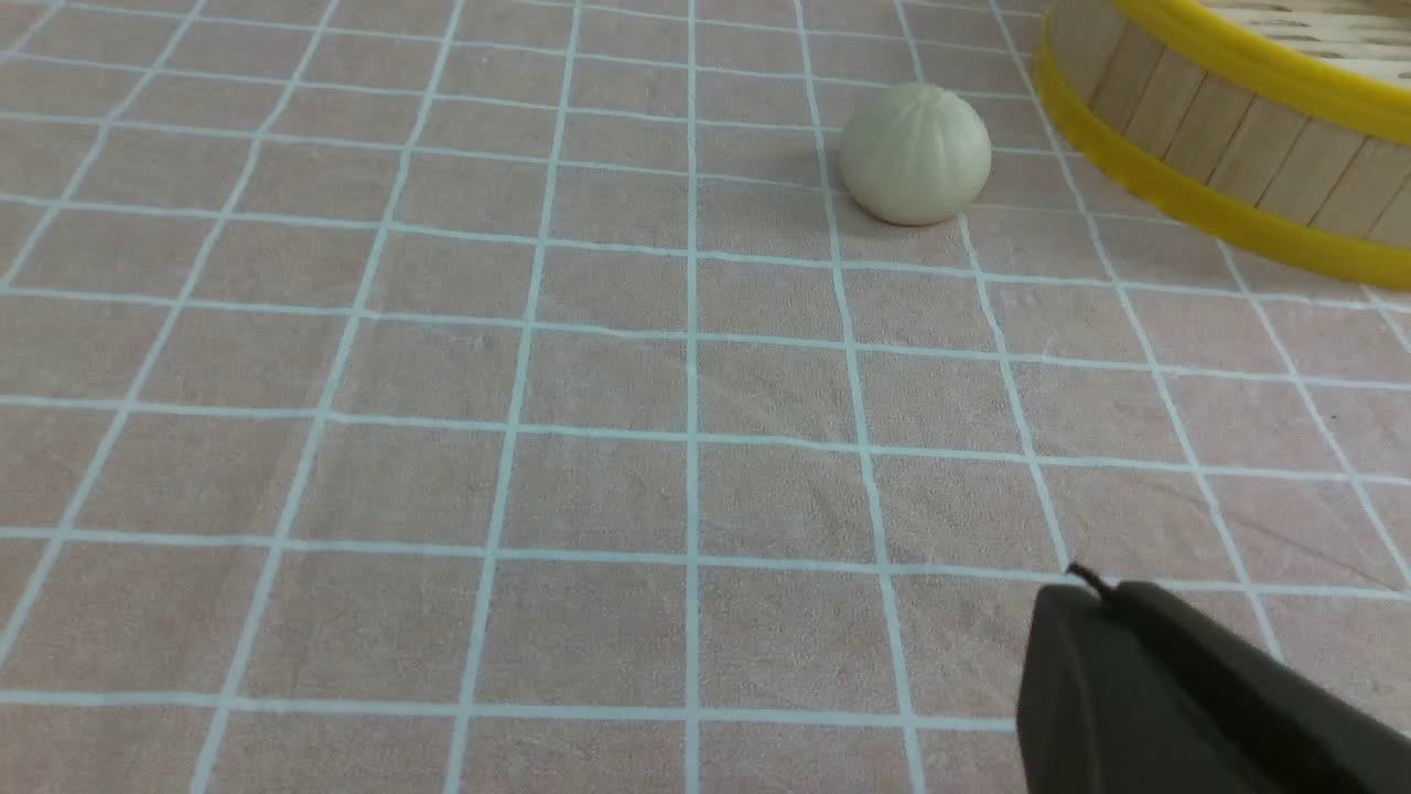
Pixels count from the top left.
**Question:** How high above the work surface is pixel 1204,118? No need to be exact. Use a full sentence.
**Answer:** Measured up from the work surface, pixel 1204,118 is at 36 millimetres.

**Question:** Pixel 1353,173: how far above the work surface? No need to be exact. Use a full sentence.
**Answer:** Pixel 1353,173 is 37 millimetres above the work surface.

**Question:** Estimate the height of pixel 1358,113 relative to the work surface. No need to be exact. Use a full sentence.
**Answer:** Relative to the work surface, the height of pixel 1358,113 is 58 millimetres.

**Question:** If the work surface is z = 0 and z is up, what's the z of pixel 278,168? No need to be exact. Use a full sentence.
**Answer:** Relative to the work surface, the height of pixel 278,168 is 0 millimetres.

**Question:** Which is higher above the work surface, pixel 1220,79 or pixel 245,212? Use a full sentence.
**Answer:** Of pixel 1220,79 and pixel 245,212, pixel 1220,79 is higher.

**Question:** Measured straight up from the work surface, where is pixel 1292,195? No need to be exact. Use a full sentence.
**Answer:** Measured up from the work surface, pixel 1292,195 is at 24 millimetres.

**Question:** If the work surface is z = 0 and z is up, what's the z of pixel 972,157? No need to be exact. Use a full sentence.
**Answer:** Relative to the work surface, the height of pixel 972,157 is 27 millimetres.

